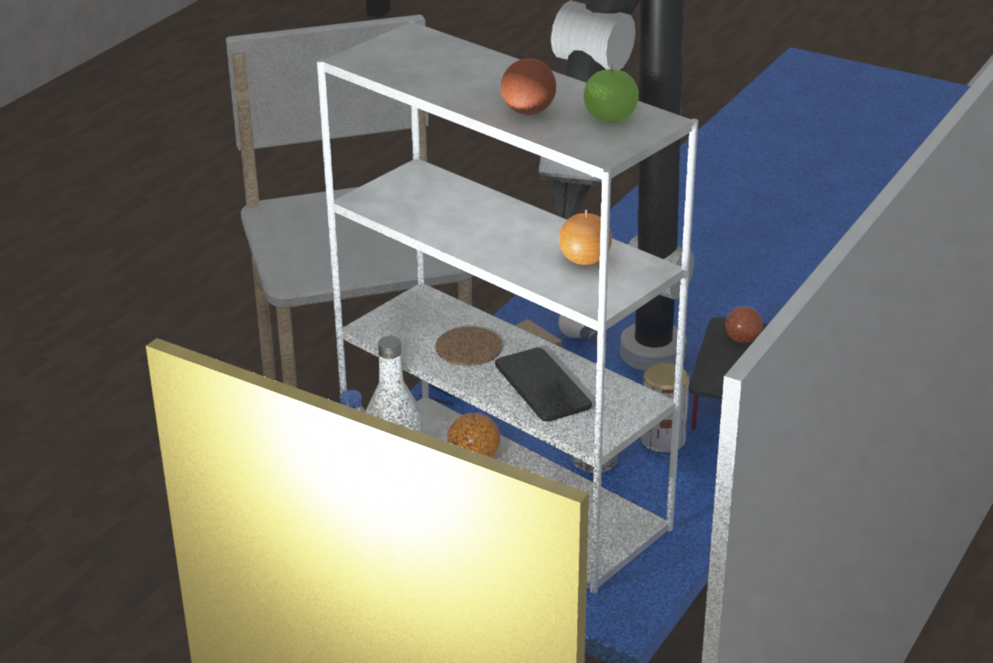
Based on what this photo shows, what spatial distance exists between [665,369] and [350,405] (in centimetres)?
46.7

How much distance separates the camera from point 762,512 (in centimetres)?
206.9

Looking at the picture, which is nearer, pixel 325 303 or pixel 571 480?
pixel 571 480

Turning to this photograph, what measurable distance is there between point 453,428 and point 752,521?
561mm

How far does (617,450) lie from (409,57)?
57.0 cm

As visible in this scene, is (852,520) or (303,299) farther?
(303,299)

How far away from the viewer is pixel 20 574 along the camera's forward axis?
11.193 feet

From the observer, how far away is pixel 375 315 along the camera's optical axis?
2.438 meters

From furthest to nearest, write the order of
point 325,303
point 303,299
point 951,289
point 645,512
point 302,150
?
point 302,150 > point 325,303 > point 303,299 > point 951,289 > point 645,512

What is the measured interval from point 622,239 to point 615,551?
2.857 ft

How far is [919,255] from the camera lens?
2403 millimetres

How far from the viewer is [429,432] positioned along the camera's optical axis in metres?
2.548

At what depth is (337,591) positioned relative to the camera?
2103 mm

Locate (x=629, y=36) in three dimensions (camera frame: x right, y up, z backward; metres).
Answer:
(0.182, 0.404, -2.333)

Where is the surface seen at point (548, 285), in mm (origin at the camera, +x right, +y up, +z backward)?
(64, 57, -2112)

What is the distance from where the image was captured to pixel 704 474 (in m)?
2.476

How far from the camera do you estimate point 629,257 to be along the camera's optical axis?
216.7 centimetres
